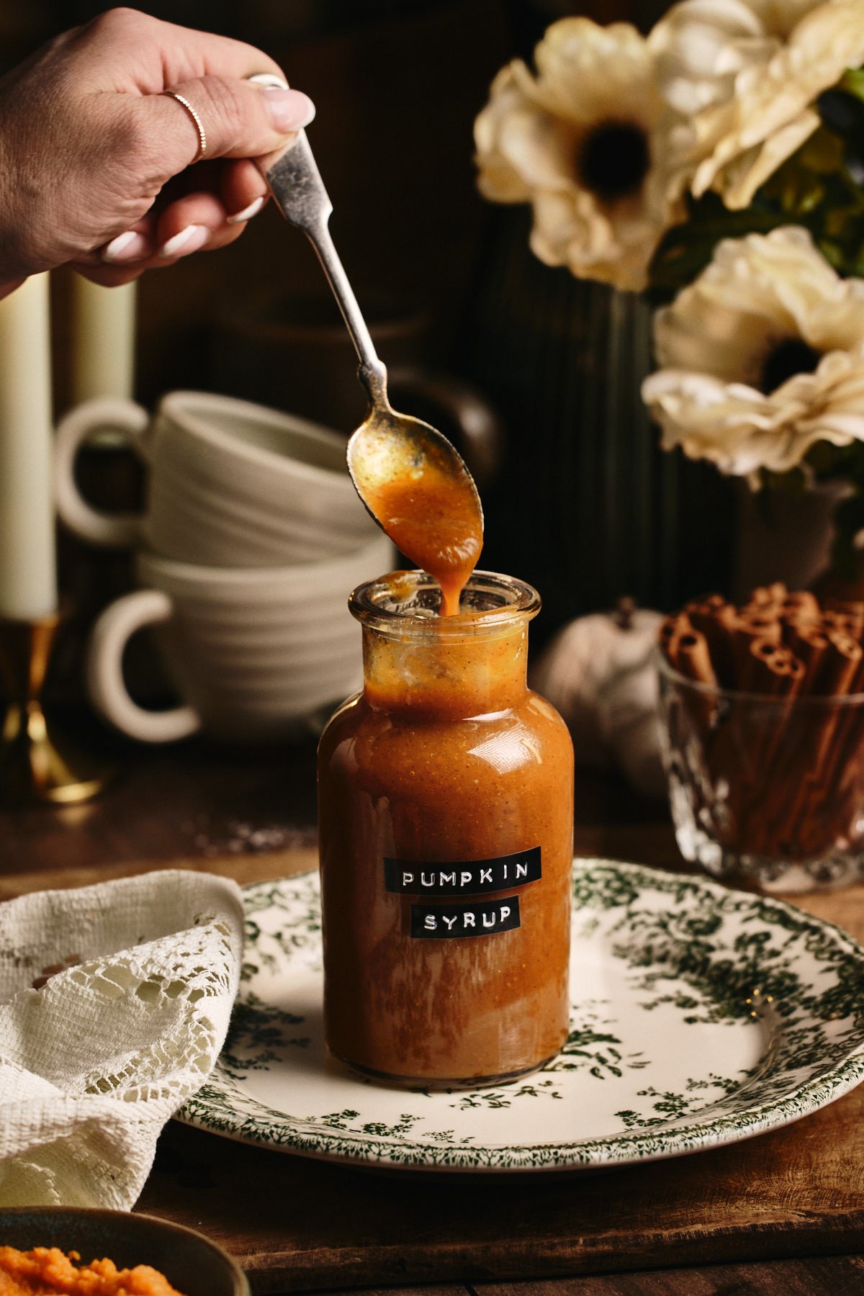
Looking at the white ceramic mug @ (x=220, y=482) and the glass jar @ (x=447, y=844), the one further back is the white ceramic mug.
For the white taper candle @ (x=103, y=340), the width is 0.022 m.
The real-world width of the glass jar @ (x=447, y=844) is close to 0.063 m.
